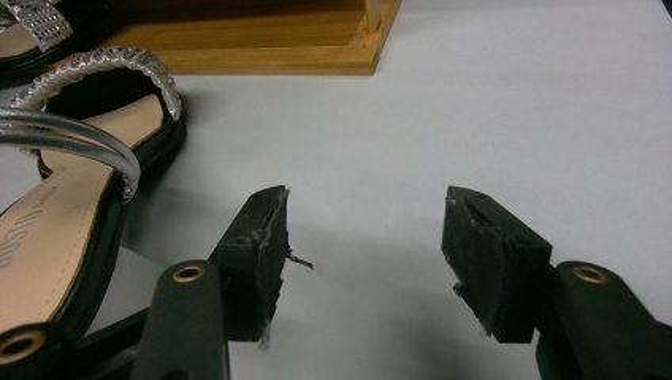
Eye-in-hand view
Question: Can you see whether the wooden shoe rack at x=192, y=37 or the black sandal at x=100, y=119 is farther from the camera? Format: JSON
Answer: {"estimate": "wooden shoe rack"}

